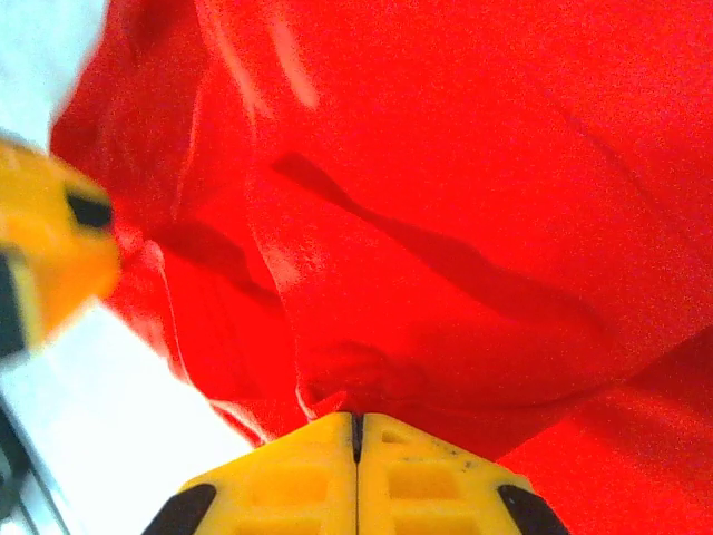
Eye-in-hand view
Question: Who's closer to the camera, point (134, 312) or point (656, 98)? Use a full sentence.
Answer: Between point (134, 312) and point (656, 98), the one that comes first in depth is point (656, 98).

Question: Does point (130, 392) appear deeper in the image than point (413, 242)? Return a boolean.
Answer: true

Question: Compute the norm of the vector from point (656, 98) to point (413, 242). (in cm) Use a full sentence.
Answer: The segment joining point (656, 98) and point (413, 242) has a length of 7.6 centimetres.

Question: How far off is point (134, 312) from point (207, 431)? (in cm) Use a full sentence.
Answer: The Euclidean distance from point (207, 431) to point (134, 312) measures 6.5 centimetres.

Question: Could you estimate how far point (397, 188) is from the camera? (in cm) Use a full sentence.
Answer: Point (397, 188) has a depth from the camera of 14.5 centimetres.

